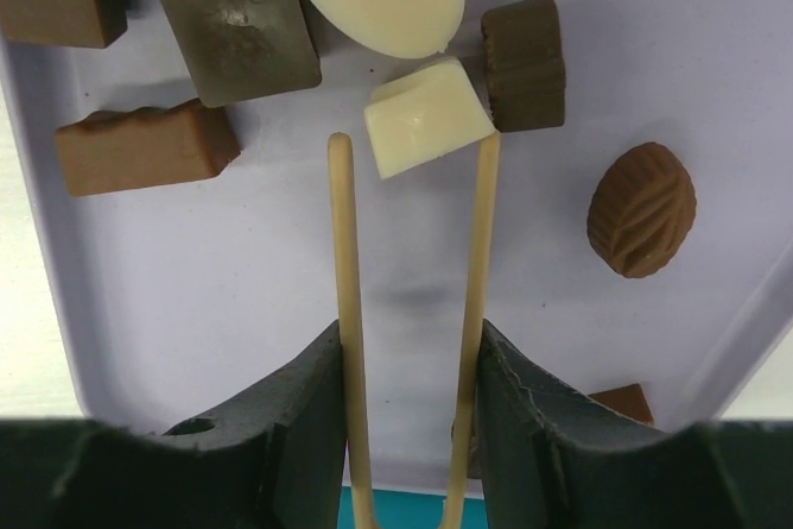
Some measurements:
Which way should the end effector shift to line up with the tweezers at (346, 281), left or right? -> left
